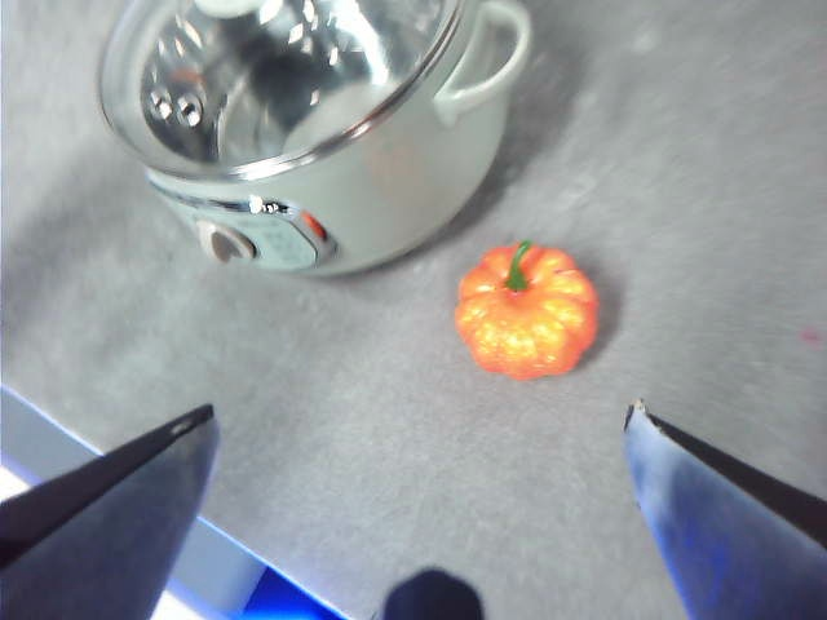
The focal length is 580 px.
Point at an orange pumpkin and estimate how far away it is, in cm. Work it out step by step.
Pixel: (526, 310)
Edge pixels: (456, 310), (597, 310)
Span in pixels = 597 − 456 = 141 px
Real span ≈ 7.9 cm
Distance = focal length × real span / span in pixels = 580 × 7.9 / 141 = 32.5 cm
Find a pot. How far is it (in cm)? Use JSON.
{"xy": [253, 116], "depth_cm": 46.5}
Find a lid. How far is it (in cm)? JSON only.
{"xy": [216, 87], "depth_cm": 44.6}
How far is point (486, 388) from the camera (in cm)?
36.6
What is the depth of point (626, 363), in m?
0.349
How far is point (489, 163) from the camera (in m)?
0.392
